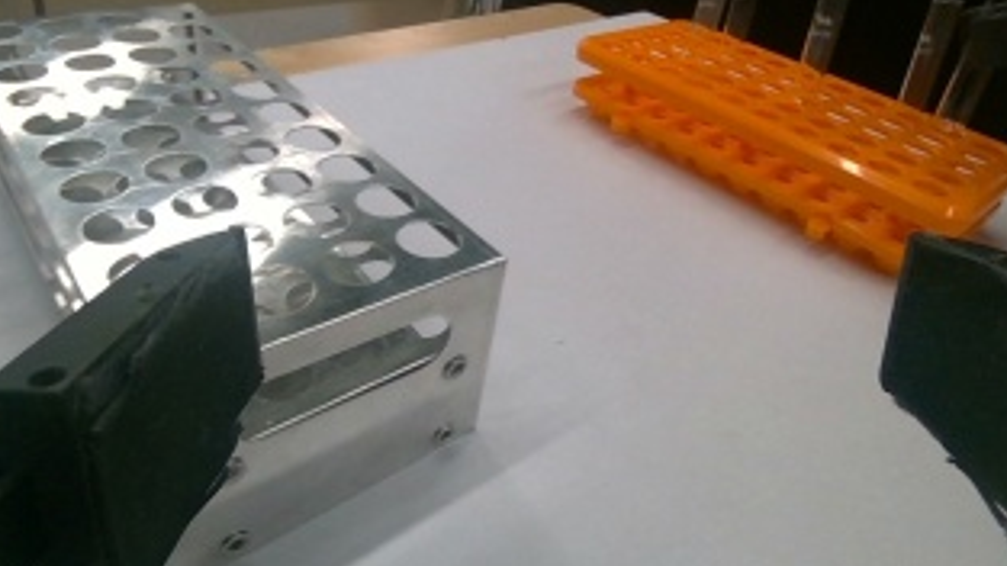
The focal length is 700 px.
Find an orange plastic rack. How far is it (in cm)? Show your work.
Pixel: (870, 168)
Edge pixels: (604, 74), (982, 221)
Size in the image = sqrt((982 - 604)^2 + (221 - 74)^2) = 406 px
Physical size ≈ 21.7 cm
Depth = focal length * physical size / size in the image = 700 * 21.7 / 406 = 37.4 cm
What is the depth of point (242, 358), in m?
0.092
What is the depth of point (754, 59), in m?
0.462
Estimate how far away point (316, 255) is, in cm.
18.9
